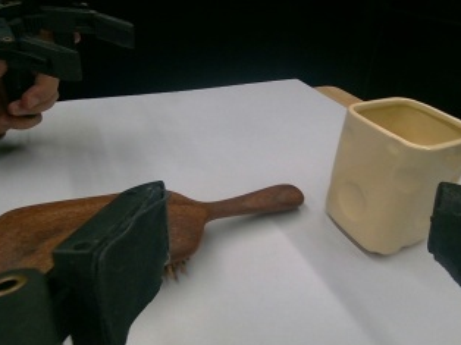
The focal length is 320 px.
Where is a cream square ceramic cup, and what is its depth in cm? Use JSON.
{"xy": [407, 144], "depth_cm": 21.1}
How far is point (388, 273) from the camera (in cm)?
25.9
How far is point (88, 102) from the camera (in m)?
0.474
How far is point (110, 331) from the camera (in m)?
0.063
